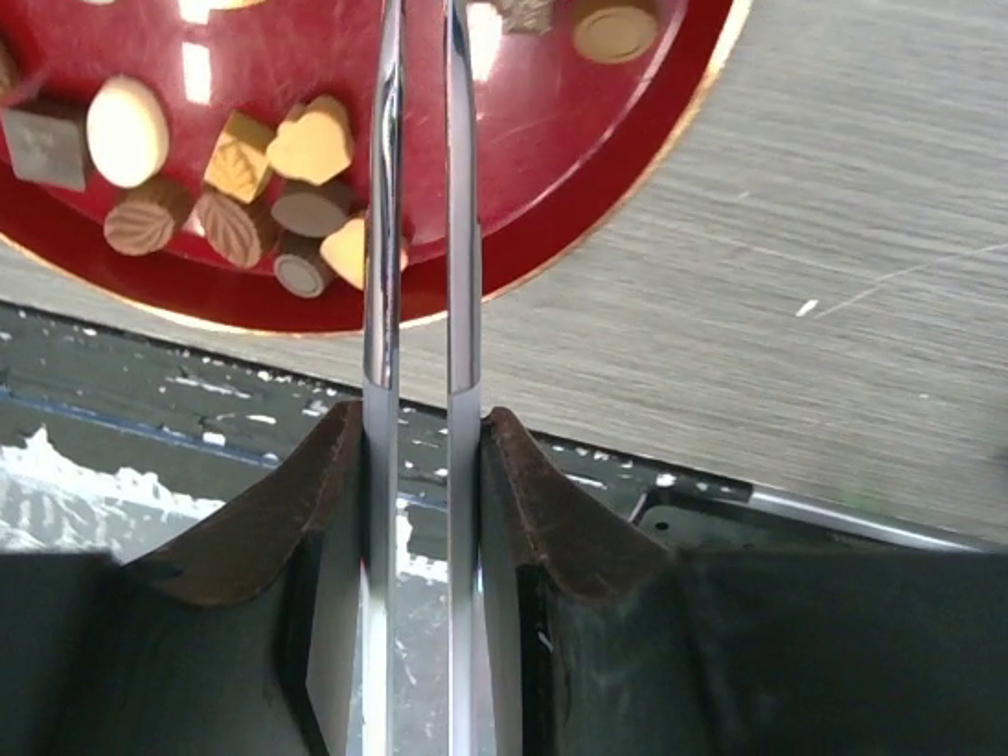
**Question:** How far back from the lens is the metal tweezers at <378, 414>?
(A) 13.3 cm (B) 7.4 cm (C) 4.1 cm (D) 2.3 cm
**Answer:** A

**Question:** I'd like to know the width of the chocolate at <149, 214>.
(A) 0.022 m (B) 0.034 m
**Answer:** A

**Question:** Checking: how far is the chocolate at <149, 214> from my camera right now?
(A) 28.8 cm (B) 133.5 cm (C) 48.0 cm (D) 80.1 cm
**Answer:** A

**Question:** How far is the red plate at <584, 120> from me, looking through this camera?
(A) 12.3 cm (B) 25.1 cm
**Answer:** B

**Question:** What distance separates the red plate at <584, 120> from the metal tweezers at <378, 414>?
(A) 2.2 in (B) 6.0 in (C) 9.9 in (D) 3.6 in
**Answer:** B

